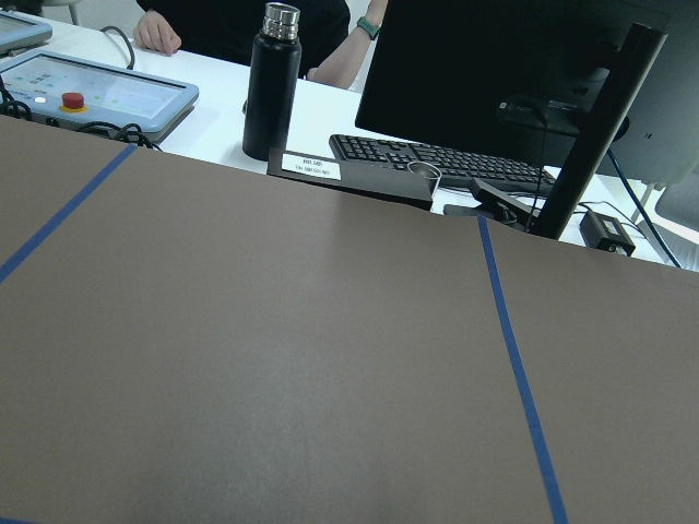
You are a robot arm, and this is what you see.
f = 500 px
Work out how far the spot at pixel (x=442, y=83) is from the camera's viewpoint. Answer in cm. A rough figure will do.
62 cm or so.
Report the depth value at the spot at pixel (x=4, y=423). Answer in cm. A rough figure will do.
I'd say 28 cm.
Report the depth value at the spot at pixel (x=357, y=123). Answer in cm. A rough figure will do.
Its depth is about 65 cm.
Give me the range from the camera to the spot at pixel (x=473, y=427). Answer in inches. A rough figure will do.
Roughly 14 in from the viewpoint.
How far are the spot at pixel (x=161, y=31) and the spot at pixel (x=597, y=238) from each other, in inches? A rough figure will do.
Estimated: 38 in.
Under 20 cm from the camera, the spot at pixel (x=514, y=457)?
No.
